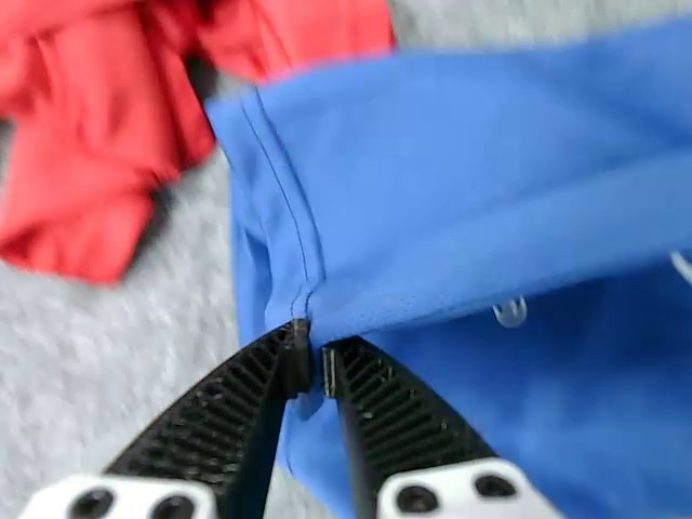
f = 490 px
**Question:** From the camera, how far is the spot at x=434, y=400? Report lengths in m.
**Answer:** 0.095 meters

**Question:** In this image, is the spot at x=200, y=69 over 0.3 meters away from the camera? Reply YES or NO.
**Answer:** NO

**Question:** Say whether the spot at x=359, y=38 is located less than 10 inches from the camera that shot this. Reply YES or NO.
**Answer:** YES

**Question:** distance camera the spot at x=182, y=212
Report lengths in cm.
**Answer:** 19.0 centimeters

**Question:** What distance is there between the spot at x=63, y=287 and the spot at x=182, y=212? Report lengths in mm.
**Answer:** 56 millimeters

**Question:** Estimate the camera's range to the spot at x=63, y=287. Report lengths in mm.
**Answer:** 194 millimeters

